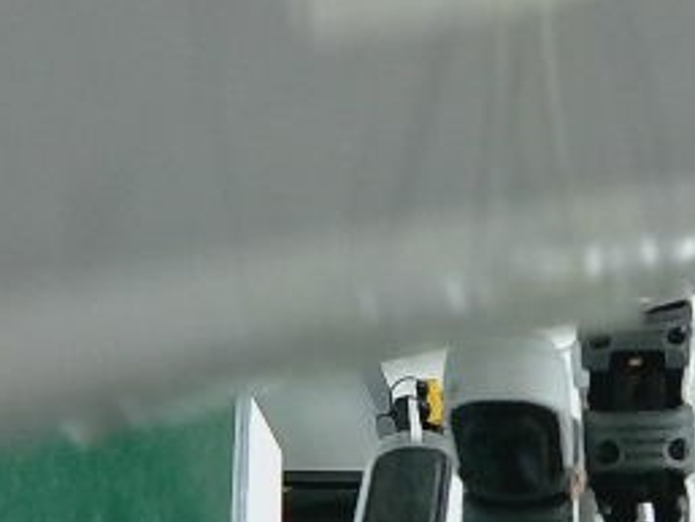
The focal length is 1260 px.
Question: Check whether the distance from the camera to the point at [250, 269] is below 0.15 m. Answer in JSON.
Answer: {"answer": true}

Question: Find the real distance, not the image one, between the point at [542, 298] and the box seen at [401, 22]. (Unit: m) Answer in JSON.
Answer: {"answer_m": 0.025}

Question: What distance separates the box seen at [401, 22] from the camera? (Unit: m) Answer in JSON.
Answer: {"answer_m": 0.096}

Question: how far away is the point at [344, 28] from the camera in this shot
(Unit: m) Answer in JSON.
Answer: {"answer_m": 0.096}

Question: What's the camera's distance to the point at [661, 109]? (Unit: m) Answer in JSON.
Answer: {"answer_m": 0.097}

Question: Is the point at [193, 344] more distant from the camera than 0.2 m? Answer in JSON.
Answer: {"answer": false}

